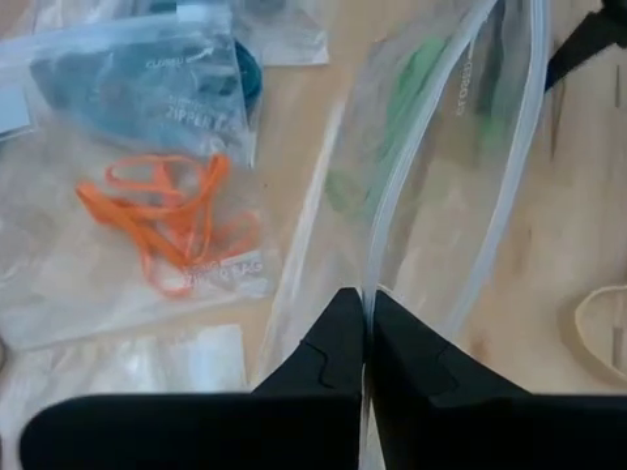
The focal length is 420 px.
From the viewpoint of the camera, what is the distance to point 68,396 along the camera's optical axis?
0.20m

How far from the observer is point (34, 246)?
228 mm

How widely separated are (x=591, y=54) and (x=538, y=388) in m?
0.17

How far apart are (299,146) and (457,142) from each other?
0.09 meters

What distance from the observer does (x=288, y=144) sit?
25.3cm

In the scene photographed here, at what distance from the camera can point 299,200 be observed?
240 mm

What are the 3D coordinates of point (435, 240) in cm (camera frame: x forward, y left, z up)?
(22.7, -6.6, -0.3)

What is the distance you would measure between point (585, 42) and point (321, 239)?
17.1cm

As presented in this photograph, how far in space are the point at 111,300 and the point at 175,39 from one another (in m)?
0.14

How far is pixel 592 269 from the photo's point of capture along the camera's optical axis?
22.9cm

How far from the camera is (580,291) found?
0.736 feet

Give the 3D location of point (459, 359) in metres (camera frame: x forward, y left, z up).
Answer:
(0.069, -0.024, -0.021)

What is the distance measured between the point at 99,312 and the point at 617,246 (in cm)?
28.4

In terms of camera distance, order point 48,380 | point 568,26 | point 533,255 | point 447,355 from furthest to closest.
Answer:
point 568,26
point 533,255
point 48,380
point 447,355

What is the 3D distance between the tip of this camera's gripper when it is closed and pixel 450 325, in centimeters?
12.4

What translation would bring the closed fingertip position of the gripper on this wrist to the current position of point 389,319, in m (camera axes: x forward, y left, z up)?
(-0.023, -0.002, 0.003)

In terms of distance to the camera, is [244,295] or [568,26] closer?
[244,295]

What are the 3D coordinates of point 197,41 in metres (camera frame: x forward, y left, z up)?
(0.223, 0.060, 0.101)

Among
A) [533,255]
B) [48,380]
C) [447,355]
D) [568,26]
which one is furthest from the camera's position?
[568,26]

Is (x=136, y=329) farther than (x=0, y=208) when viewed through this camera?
No

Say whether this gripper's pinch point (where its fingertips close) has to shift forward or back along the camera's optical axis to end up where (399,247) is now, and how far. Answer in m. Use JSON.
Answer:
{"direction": "forward", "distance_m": 0.119}

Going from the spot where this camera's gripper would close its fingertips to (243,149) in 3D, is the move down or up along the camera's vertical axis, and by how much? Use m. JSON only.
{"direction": "up", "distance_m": 0.067}

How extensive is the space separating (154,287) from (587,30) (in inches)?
10.29

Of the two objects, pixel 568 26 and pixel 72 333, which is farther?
pixel 568 26

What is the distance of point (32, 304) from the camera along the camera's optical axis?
0.711 feet

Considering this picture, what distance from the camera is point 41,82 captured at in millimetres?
219

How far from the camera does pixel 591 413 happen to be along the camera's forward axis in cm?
3.4
